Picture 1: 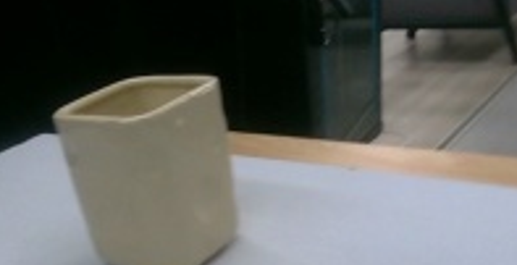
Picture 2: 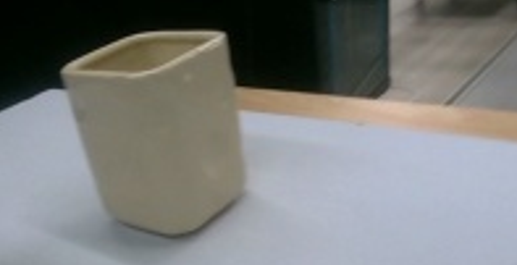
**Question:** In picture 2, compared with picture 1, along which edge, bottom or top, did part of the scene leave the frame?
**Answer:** Top.

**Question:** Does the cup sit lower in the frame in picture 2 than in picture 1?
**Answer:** No.

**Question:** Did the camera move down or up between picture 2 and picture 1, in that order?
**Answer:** Up.

